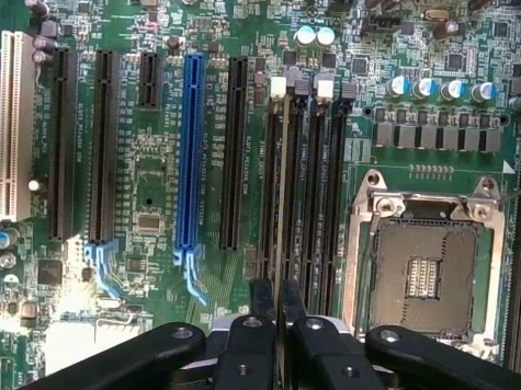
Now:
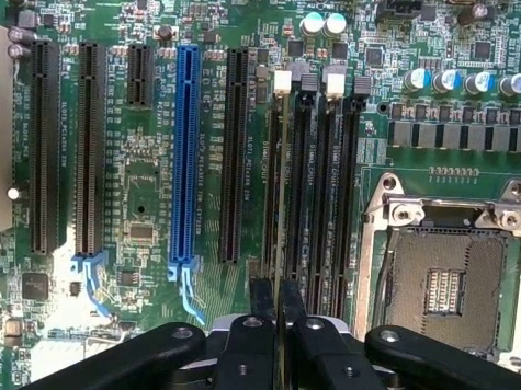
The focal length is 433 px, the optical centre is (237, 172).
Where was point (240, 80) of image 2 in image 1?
[241, 85]
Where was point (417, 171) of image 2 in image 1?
[398, 168]
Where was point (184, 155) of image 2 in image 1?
[190, 152]
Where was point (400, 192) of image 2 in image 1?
[383, 187]
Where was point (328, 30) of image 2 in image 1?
[319, 41]
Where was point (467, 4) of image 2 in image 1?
[441, 21]
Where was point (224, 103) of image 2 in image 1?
[225, 106]
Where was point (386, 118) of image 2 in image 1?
[370, 121]
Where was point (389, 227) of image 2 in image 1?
[374, 218]
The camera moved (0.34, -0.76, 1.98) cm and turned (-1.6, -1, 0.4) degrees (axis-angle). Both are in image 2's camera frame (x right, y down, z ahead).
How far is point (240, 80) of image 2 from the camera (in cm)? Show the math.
Match in image 1: (241, 85)
Lens distortion: small
Corrected for the turn = (241, 85) rotated by (1.6, 1, -0.4) degrees = (248, 72)
Shift in x = 248 - 240 = 8 px, too small to triangulate
Estimated depth ≈ 17.6 cm
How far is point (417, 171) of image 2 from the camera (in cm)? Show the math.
Match in image 1: (398, 168)
Lens distortion: small
Corrected for the turn = (398, 168) rotated by (1.6, 1, -0.4) degrees = (407, 155)
Shift in y = 155 - 171 = -16 px
Pixels from centre = 155 - 172 = -17 px
Depth = (focal length × move down - pixels from centre × move ahead) / shift = (433 × (-0.76) - (-17) × 1.98) / (-16) = (-329.08 - (-33.66)) / (-16) = -295.42 / (-16) = 18.5 cm
